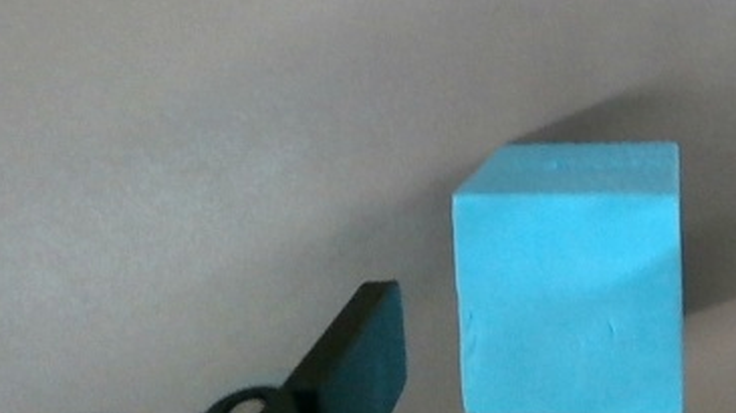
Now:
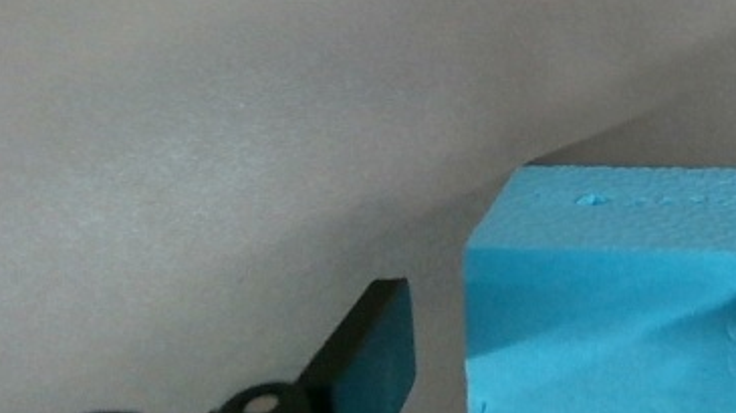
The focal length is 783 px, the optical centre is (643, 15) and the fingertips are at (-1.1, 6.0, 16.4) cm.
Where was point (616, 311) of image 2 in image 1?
[573, 253]
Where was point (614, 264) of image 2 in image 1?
[570, 213]
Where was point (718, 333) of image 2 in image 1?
[651, 273]
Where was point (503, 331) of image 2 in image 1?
[486, 271]
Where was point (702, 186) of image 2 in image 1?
[643, 154]
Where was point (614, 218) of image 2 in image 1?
[570, 178]
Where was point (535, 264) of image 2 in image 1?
[509, 213]
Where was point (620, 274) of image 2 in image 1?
[575, 221]
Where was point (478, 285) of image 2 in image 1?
[466, 229]
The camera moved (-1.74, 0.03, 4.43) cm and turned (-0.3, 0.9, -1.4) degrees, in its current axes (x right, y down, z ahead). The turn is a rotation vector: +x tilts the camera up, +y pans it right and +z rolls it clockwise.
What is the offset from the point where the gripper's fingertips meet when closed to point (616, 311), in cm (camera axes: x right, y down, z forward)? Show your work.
Same point in image 1: (573, 253)
Lens distortion: small
Corrected for the turn = (573, 253) rotated by (0.3, -0.9, 1.4) degrees = (555, 247)
Disparity in y = 247 - 311 = -64 px
Pixels from centre = 247 - 15 = 232 px
Depth = (focal length * move down - pixels from centre * move ahead) / disparity = (783 * 0.03 - 232 * 4.43) / (-64) = (23.49 - 1027.76) / (-64) = -1004.27 / (-64) = 15.7 cm
Right of the camera = (x - centre x) * depth / focal length = (616 - 643) * 15.7 / 783 = -0.5 cm
Down from the camera = (y - centre y) * depth / focal length = (311 - 15) * 15.7 / 783 = 5.9 cm
Offset = (right, down, depth) - fingertips = (-0.5, 5.9, 15.7) - (-1.1, 6.0, 16.4) = (0.6, -0.1, -0.7) cm
Between the fingers? yes
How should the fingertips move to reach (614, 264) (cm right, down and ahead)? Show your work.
Same point in image 1: (570, 213)
Lens distortion: small
Corrected for the turn = (570, 213) rotated by (0.3, -0.9, 1.4) degrees = (553, 207)
Disparity in x = 553 - 614 = -61 px
Pixels from centre = 553 - 643 = -90 px
Depth = (focal length * move right - pixels from centre * move ahead) / disparity = (783 * (-1.74) - (-90) * 4.43) / (-61) = (-1362.42 - (-398.7)) / (-61) = -963.72 / (-61) = 15.8 cm
Right of the camera = (x - centre x) * depth / focal length = (614 - 643) * 15.8 / 783 = -0.6 cm
Down from the camera = (y - centre y) * depth / focal length = (264 - 15) * 15.8 / 783 = 5.0 cm
Offset = (right, down, depth) - fingertips = (-0.6, 5.0, 15.8) - (-1.1, 6.0, 16.4) = (0.5, -1.0, -0.6) cm
Between the fingers? yes
